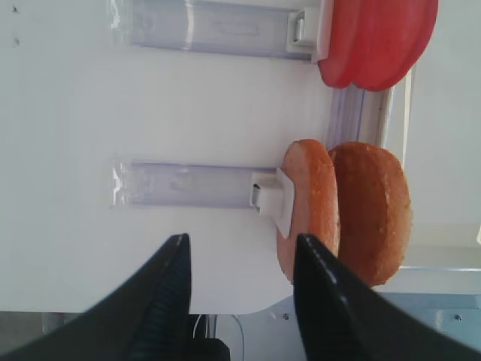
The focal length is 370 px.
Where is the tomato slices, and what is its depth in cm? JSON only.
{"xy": [376, 41], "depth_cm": 21.8}
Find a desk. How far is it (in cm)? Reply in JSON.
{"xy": [68, 113], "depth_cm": 26.9}
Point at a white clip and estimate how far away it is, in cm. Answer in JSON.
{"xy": [270, 197], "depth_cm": 25.2}
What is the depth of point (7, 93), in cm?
26.2
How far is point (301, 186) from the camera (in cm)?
22.0
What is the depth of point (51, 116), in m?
0.268
